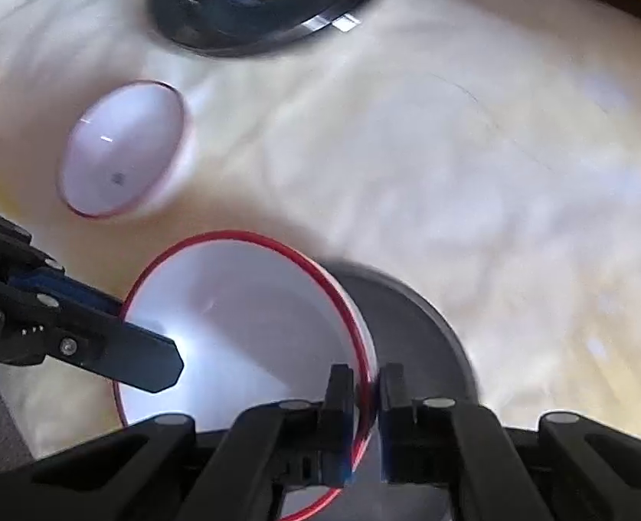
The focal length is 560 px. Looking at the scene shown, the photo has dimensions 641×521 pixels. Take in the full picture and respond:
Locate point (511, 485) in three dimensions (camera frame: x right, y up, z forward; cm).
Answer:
(2.5, -3.0, 6.8)

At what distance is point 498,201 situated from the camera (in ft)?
0.818

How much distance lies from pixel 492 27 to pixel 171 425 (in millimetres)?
280

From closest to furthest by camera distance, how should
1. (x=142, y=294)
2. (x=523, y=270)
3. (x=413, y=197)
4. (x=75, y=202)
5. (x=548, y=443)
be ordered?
(x=548, y=443)
(x=142, y=294)
(x=523, y=270)
(x=413, y=197)
(x=75, y=202)

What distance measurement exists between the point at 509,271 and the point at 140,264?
0.616ft

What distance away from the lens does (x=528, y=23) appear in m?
0.277

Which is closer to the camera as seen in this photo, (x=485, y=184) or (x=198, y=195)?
(x=485, y=184)

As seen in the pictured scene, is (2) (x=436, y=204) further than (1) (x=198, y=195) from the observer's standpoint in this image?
No

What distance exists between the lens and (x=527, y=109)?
26.2 cm

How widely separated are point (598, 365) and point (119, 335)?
0.179 meters

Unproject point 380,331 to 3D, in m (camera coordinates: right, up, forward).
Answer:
(0.021, -0.025, 0.195)

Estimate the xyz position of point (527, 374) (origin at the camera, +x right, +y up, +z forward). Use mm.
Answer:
(83, -47, 216)

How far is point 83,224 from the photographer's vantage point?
12.56 inches

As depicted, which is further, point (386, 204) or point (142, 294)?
point (386, 204)

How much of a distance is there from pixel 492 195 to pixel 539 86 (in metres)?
0.068

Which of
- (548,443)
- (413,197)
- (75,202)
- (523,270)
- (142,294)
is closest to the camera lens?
(548,443)

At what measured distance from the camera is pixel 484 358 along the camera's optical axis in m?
0.224

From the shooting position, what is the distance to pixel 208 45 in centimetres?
31.2

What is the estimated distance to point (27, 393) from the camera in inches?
10.89

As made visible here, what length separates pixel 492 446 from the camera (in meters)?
0.080

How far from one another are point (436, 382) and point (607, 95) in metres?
0.174

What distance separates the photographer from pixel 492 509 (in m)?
0.062

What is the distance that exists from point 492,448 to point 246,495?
0.122ft
